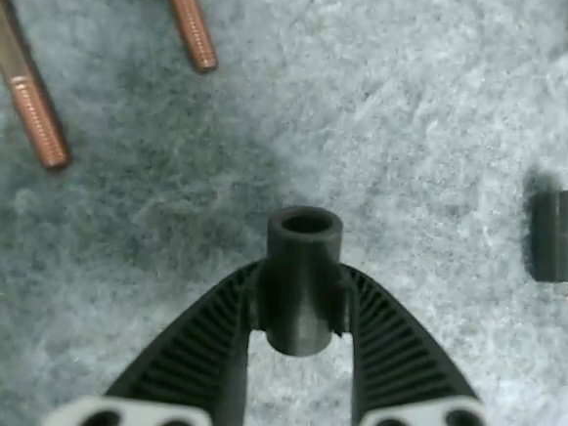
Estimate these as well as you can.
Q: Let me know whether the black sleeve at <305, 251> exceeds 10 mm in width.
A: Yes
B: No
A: A: Yes
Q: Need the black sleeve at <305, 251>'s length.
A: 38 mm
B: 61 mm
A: A: 38 mm
